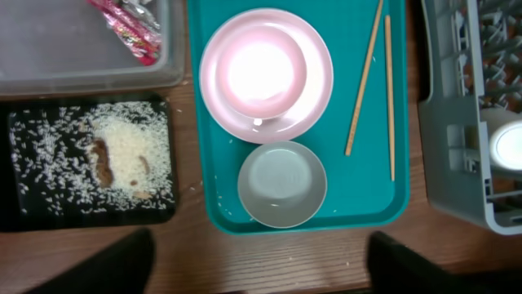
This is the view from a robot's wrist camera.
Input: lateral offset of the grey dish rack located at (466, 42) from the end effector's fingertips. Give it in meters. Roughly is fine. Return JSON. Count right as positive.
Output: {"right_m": 0.23}
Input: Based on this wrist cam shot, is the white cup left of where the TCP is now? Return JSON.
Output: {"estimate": false}
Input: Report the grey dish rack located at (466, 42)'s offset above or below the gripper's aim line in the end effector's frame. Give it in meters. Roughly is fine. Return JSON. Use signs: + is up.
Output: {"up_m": 0.05}
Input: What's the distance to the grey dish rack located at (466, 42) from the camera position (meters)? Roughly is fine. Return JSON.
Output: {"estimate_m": 0.30}
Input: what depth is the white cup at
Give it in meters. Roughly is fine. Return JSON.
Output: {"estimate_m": 0.31}
